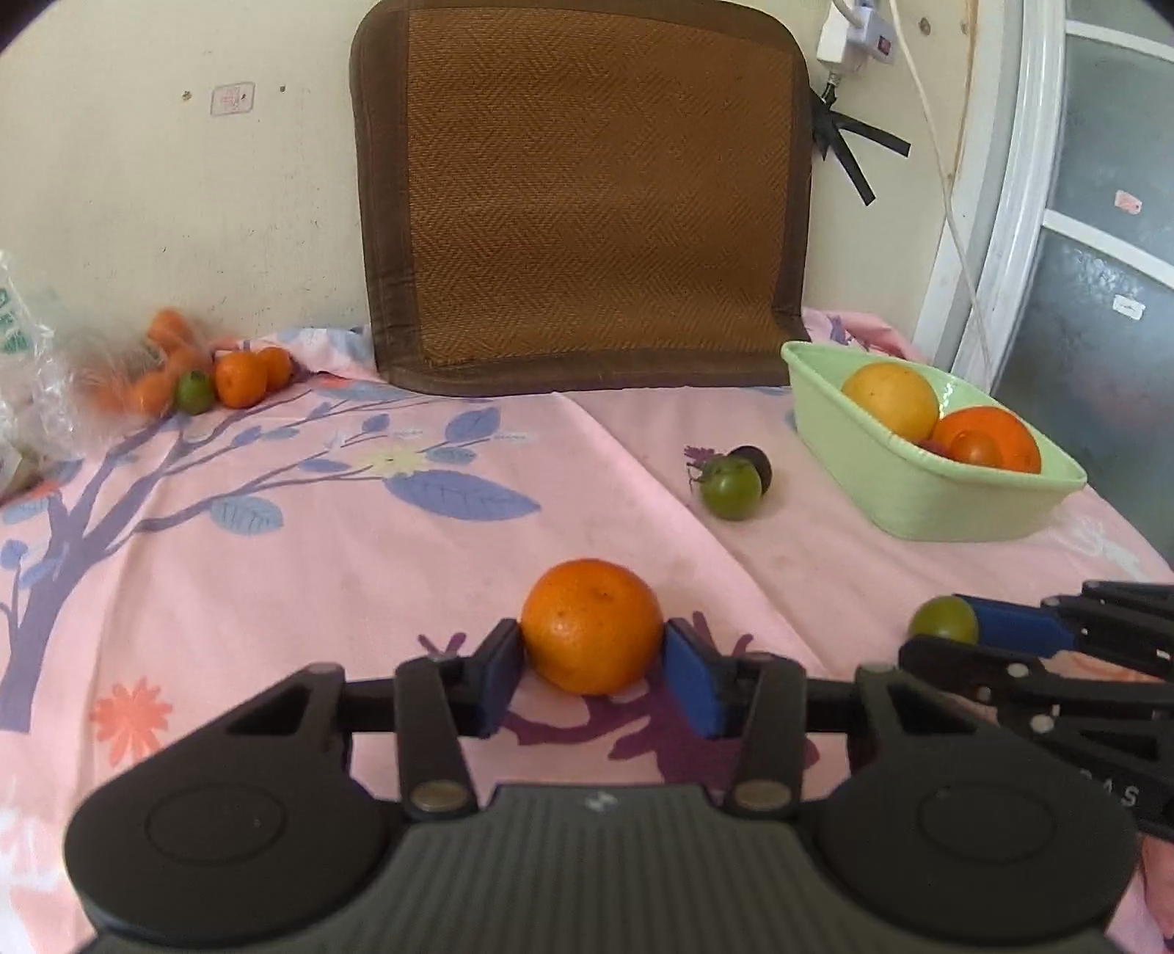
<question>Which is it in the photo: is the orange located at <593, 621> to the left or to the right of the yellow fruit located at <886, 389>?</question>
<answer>left</answer>
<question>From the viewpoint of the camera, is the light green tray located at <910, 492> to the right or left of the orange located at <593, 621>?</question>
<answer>right</answer>
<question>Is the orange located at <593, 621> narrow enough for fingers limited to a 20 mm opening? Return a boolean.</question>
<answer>false</answer>
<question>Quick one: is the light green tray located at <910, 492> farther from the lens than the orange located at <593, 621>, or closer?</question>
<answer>farther</answer>
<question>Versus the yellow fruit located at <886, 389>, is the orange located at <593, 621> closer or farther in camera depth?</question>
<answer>closer</answer>
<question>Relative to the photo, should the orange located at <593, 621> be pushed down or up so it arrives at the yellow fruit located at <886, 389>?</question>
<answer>up</answer>
